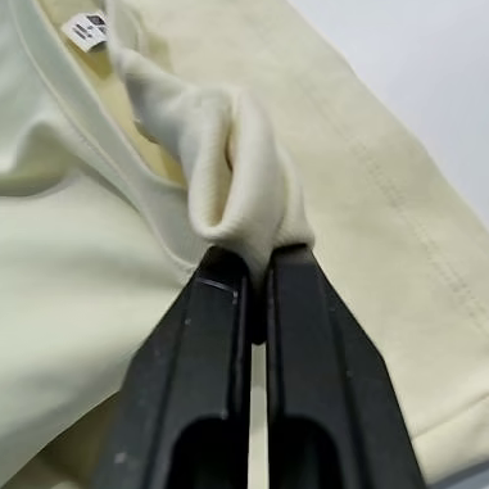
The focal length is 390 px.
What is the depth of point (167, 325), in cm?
6.6
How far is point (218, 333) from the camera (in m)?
0.065
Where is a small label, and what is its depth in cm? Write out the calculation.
Pixel: (85, 30)
Opposite edges: (73, 42), (105, 18)
Apparent size = √((105 - 73)² + (42 - 18)²) = 40 px
Real size ≈ 1.9 cm
Depth = focal length · real size / apparent size = 390 · 1.9 / 40 = 18.5 cm
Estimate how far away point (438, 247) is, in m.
0.128
